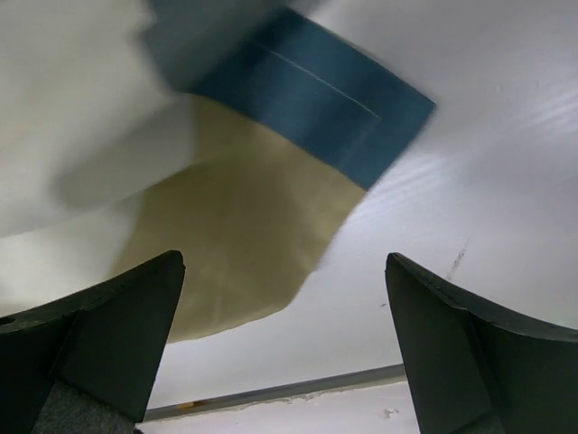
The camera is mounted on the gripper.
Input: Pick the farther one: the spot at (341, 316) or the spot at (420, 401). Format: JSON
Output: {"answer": "spot at (341, 316)"}
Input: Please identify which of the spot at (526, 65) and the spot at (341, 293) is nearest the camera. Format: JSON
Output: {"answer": "spot at (526, 65)"}
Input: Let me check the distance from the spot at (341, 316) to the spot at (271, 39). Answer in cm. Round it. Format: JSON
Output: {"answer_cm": 19}
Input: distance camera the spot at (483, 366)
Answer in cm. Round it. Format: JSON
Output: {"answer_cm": 7}
